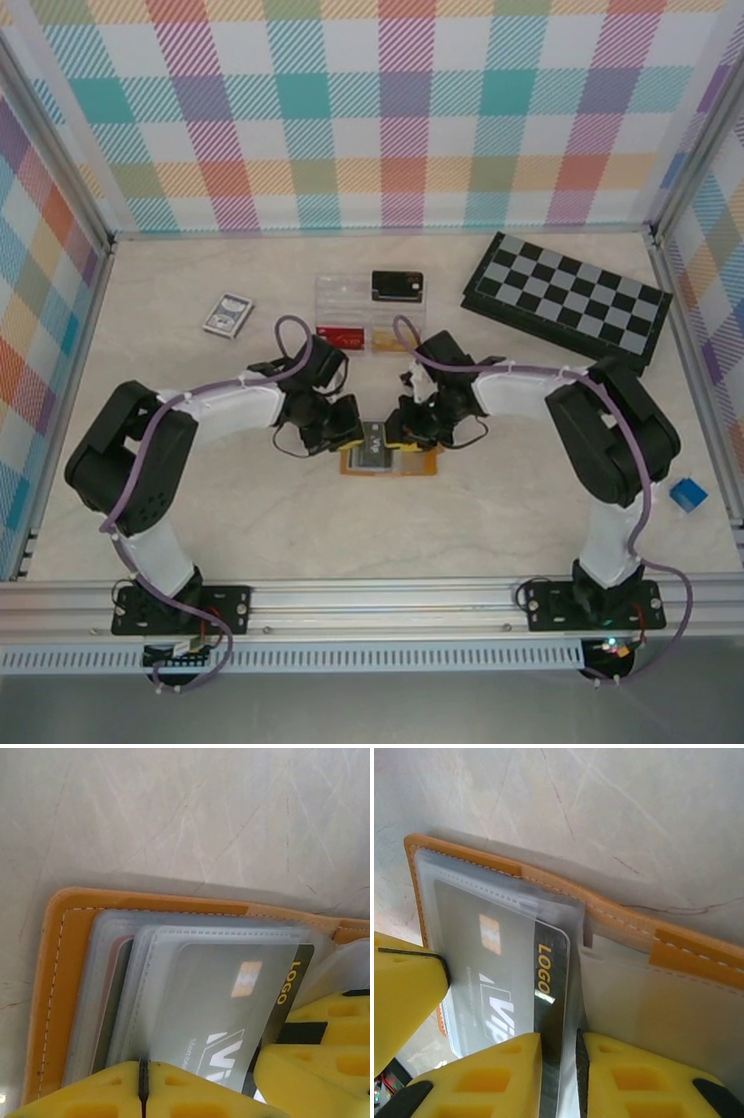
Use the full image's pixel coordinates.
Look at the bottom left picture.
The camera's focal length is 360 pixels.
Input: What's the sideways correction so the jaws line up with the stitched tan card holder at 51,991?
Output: Left by 2.1 cm.
